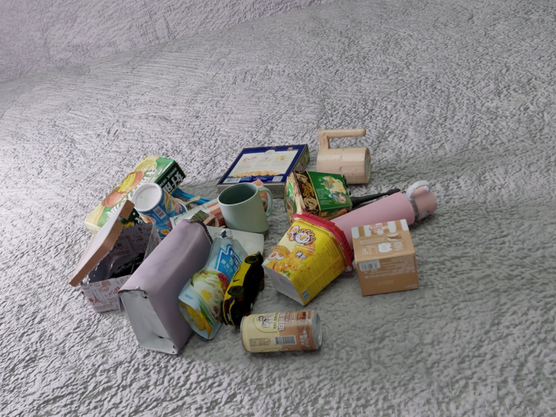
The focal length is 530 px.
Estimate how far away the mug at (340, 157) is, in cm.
116.1
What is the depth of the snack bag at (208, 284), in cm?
91.7
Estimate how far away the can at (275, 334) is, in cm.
81.1
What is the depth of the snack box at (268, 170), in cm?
128.1
